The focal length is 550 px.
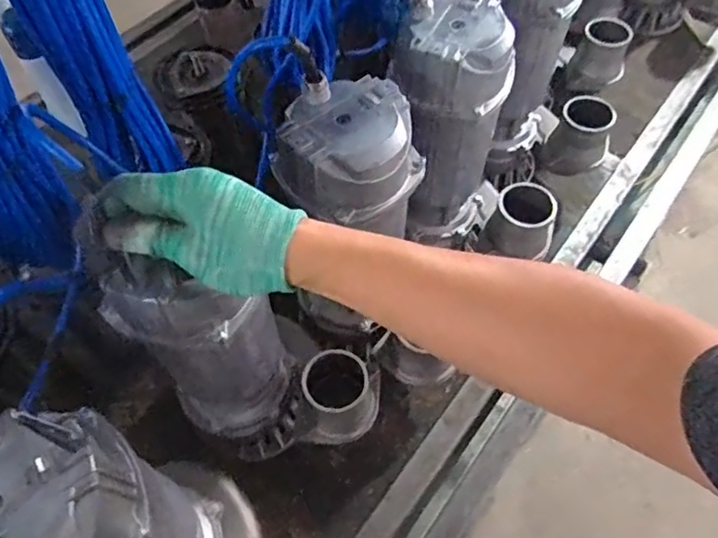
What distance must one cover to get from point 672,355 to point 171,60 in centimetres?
77.4

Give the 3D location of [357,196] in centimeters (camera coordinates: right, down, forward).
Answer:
(-0.1, -6.6, 50.6)

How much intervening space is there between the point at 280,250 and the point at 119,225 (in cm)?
10.6

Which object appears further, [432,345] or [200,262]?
[432,345]

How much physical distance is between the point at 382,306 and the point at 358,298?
0.02 m

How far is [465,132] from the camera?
62.7cm

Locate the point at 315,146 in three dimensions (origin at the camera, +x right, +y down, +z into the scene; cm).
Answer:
(-3.8, -10.5, 47.4)

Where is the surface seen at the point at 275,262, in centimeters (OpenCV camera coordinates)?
(-5.4, -0.4, 35.0)

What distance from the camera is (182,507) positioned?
0.49 metres

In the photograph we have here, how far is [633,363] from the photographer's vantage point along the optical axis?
1.167ft

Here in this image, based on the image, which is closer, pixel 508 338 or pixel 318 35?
pixel 508 338

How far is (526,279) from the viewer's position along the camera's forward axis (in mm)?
369

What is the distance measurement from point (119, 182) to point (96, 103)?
13.9 centimetres

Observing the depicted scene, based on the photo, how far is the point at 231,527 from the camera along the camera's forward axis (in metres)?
0.59

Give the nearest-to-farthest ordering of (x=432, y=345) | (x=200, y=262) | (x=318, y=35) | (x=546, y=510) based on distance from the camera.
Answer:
(x=200, y=262) → (x=432, y=345) → (x=318, y=35) → (x=546, y=510)

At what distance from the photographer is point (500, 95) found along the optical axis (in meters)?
0.61

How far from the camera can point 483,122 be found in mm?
620

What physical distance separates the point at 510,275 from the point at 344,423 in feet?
1.12

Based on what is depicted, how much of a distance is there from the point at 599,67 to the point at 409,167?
0.60m

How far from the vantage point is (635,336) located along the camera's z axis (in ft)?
1.17

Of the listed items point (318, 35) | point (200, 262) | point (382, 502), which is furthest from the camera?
point (382, 502)

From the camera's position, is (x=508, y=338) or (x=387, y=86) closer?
(x=508, y=338)

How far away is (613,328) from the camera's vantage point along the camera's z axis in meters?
0.36
